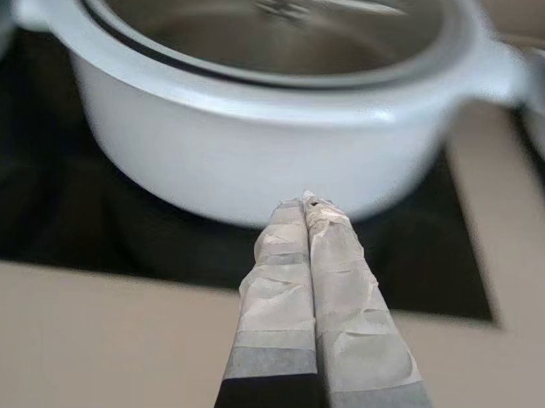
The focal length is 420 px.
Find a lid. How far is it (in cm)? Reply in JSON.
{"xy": [305, 41], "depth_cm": 40.4}
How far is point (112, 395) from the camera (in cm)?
24.2
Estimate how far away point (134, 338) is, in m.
0.264
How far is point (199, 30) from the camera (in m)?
0.391
